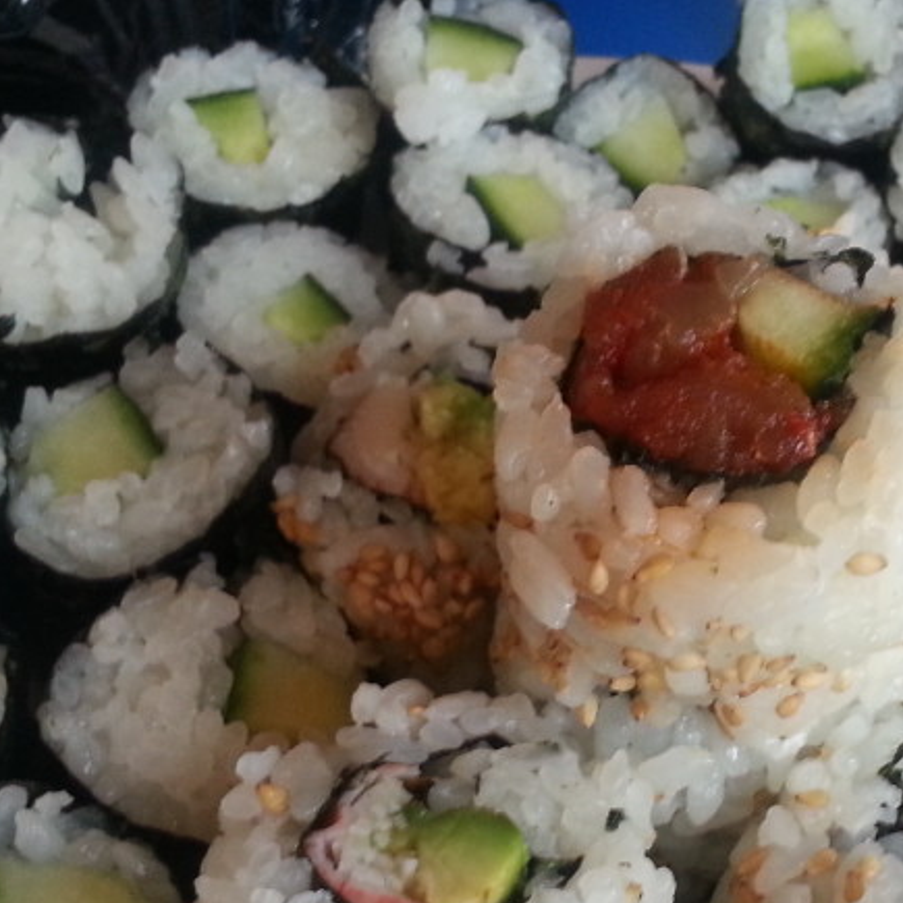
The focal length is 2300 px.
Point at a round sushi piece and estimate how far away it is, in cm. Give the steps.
Position in the image: (737, 495)
Opposite edges: (667, 723), (785, 227)
Apparent span = sqrt((785 - 667)**2 + (723 - 227)**2) = 510 px
True span ~ 4.5 cm
Distance = focal length * true span / apparent span = 2300 * 4.5 / 510 = 20.3 cm
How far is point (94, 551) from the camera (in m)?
0.236
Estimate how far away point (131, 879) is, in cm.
21.0
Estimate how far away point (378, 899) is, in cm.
20.0
